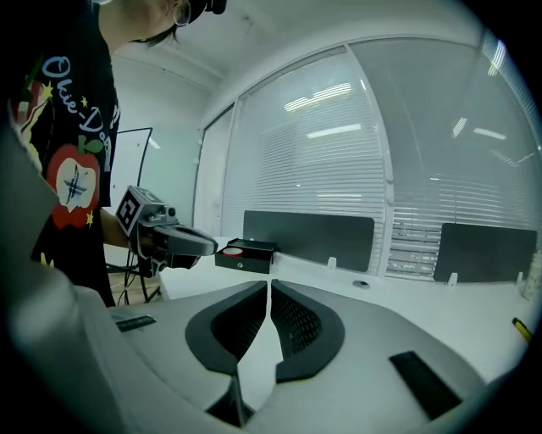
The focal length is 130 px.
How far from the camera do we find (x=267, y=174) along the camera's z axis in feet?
2.85

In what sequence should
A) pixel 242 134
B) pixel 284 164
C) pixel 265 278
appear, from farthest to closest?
1. pixel 242 134
2. pixel 284 164
3. pixel 265 278

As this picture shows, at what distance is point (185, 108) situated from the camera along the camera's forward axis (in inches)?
58.47

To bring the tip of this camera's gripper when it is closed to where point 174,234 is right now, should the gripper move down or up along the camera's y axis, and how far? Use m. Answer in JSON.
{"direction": "up", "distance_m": 0.023}

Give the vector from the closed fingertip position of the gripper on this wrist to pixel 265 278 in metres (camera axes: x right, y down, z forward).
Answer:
(-0.013, 0.180, 0.338)

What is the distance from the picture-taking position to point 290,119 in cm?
76.6

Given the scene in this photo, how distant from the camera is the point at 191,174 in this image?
172.5 centimetres

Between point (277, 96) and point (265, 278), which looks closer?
point (265, 278)

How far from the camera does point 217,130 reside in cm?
154.3

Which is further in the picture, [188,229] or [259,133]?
[259,133]

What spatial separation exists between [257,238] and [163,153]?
73.45 inches

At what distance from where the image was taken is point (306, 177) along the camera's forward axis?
68.9 centimetres

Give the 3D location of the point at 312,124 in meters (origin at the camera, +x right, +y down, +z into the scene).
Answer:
(0.253, -0.560, 0.668)

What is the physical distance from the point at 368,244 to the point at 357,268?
0.378 feet

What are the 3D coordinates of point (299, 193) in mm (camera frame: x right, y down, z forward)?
(162, -124, 711)

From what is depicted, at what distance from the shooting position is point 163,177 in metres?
1.46

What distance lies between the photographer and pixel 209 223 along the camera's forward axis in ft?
5.14

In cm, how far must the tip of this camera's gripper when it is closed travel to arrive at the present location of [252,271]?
41.8

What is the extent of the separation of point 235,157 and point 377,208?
115.7 centimetres

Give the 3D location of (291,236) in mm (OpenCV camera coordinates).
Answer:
(114, 113, 688)

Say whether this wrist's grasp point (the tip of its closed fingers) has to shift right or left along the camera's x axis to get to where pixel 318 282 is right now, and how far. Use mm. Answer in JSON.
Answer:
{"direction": "right", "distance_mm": 181}

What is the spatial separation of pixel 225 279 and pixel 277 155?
78.1 centimetres

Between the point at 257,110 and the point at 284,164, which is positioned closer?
the point at 284,164

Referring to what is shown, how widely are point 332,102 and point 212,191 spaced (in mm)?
1493

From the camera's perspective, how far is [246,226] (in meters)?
0.92

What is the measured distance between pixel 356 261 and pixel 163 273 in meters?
0.77

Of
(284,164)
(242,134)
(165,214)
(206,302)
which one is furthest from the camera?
(242,134)
